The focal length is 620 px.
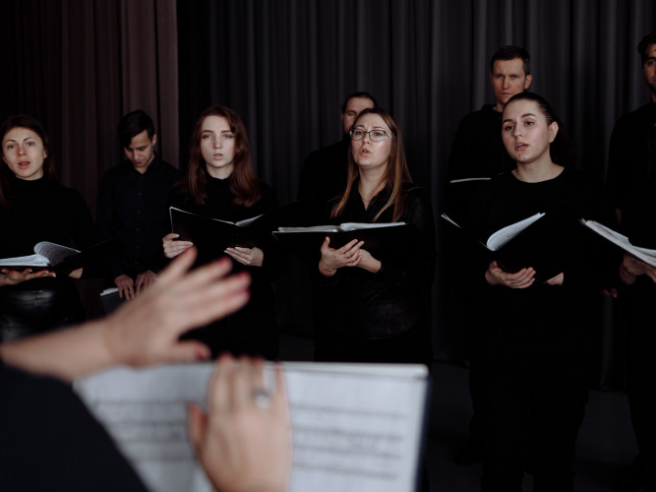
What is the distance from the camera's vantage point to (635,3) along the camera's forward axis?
3450mm

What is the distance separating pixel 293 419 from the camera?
793 mm

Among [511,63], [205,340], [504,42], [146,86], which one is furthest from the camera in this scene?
[146,86]

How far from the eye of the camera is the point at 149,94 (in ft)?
16.1

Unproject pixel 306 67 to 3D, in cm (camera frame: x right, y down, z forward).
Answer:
(-18, -147, 515)

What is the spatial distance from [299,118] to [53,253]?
10.5 ft

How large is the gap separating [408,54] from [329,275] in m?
2.73

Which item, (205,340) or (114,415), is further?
(205,340)

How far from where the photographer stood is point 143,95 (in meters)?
4.91

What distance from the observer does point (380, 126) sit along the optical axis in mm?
2438

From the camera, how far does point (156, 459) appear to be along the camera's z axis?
836 mm

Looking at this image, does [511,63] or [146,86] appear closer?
[511,63]

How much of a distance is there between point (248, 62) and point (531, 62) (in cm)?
256

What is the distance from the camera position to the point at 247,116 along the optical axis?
551 centimetres

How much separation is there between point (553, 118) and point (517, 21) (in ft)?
6.73

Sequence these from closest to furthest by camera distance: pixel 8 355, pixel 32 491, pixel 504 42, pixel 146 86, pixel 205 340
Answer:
1. pixel 32 491
2. pixel 8 355
3. pixel 205 340
4. pixel 504 42
5. pixel 146 86

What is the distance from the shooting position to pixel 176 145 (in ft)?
16.2

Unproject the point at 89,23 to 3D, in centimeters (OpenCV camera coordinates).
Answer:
(-193, -180, 502)

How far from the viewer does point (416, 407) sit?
2.48ft

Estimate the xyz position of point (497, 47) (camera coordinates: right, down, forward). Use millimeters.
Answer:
(1093, -1281, 4045)

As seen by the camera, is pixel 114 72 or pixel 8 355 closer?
pixel 8 355

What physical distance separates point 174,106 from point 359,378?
14.8 ft

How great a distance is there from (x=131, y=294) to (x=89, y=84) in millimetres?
2579
